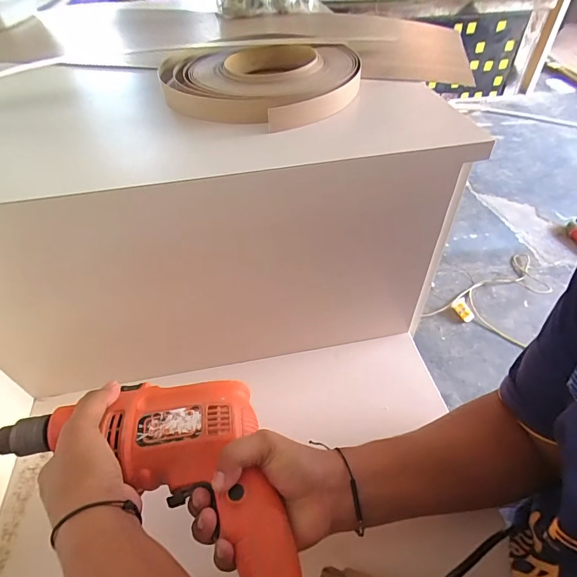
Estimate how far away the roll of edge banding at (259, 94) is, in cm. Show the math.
Opposite edges: (163, 93), (360, 85)
True size ≈ 22.4 cm
Apparent size = √((360 - 163)² + (93 - 85)²) = 197 px
Focal length ≈ 370 px
Distance = focal length × true size / apparent size = 370 × 22.4 / 197 = 42.1 cm
